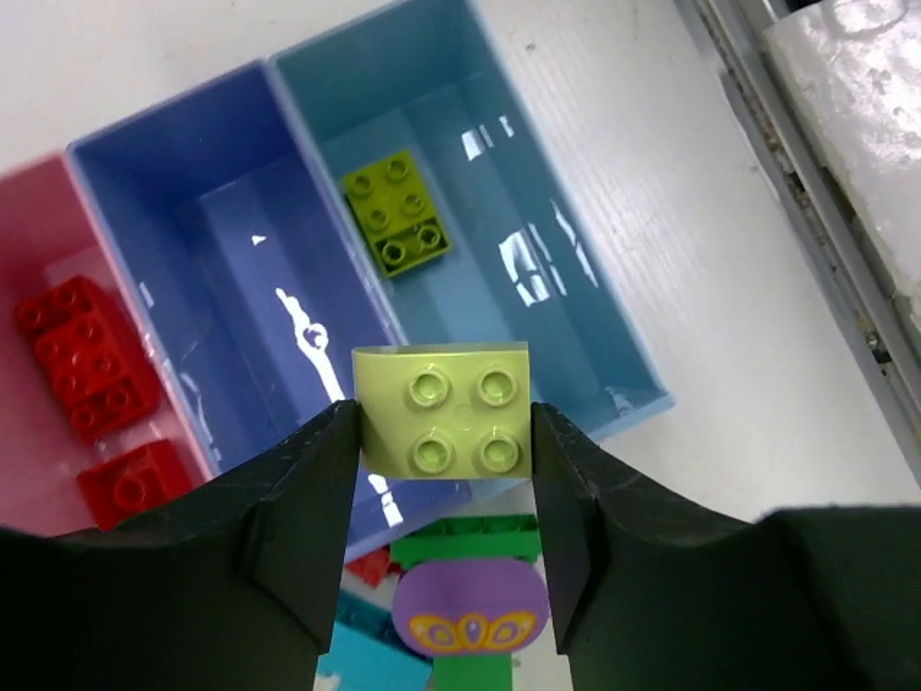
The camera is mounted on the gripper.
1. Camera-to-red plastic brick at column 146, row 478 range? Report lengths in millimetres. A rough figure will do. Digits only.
230
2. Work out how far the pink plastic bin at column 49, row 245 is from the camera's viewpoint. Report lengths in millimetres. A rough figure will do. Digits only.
236
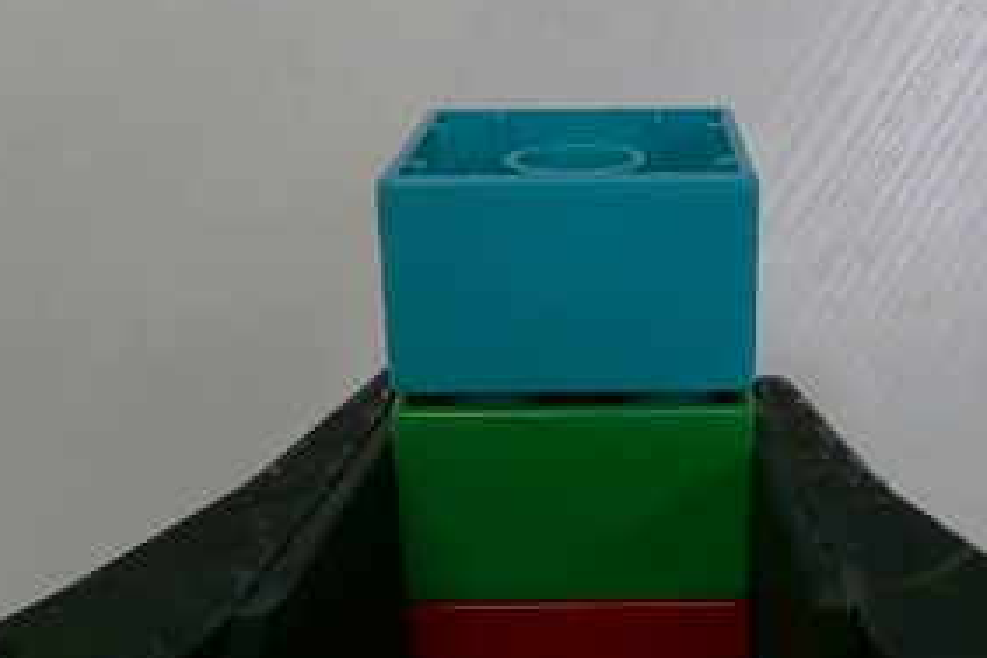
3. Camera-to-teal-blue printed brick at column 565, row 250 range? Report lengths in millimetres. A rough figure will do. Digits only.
119
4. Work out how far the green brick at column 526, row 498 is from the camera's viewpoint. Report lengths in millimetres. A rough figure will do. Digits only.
123
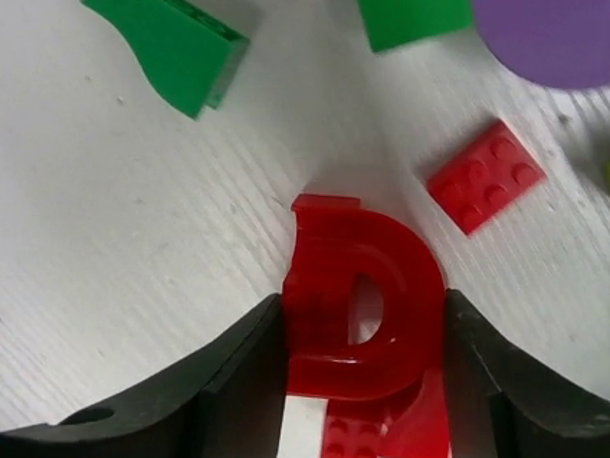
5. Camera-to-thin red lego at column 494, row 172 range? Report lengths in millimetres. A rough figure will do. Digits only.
131
